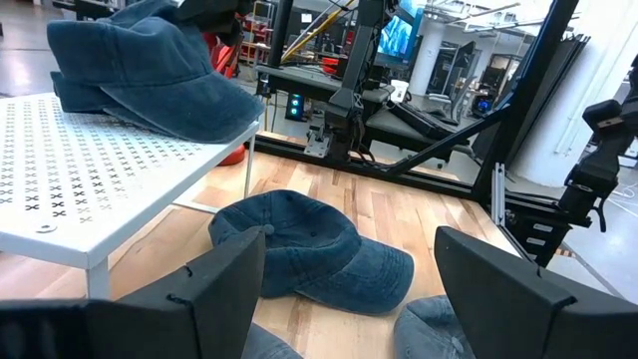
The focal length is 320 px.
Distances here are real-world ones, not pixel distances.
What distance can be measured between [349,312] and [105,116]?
0.340 metres

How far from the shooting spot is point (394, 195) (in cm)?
71.7

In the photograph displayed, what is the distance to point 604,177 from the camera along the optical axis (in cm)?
76.1

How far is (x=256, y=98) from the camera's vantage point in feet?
1.330

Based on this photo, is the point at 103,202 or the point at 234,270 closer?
the point at 234,270

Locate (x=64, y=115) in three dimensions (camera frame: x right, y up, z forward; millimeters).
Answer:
(-258, 68, 319)

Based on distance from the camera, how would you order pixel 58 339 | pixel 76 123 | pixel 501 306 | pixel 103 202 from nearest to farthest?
1. pixel 58 339
2. pixel 501 306
3. pixel 103 202
4. pixel 76 123

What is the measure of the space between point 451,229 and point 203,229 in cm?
42.6

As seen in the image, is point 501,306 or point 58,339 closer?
point 58,339

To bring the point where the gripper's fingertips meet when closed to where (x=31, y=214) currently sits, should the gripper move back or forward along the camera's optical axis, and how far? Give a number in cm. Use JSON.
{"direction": "forward", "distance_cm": 6.8}

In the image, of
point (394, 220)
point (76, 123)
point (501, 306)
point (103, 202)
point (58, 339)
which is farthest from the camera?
point (394, 220)

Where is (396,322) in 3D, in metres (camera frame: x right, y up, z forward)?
(0.081, -0.151, 0.348)

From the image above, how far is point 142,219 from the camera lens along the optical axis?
20.0 cm

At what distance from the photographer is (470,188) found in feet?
2.800

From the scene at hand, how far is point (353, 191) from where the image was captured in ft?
2.292

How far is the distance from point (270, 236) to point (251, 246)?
35.7cm

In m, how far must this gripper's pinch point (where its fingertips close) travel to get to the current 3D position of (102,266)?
0.153

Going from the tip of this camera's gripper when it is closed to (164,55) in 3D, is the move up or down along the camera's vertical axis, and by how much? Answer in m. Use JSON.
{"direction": "up", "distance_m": 0.145}

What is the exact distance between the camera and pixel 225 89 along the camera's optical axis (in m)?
0.367

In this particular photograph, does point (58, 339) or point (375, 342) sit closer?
point (58, 339)

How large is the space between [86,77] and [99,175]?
13.4 cm

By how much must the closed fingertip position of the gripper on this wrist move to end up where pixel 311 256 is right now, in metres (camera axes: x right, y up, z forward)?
(-0.022, -0.065, 0.259)

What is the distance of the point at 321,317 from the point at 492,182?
623mm

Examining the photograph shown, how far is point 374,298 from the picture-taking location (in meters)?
0.373

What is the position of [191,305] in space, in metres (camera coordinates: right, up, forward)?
(-0.024, -0.023, 0.060)

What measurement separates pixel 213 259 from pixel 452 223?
2.114 feet

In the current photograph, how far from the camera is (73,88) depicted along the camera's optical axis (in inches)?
12.14
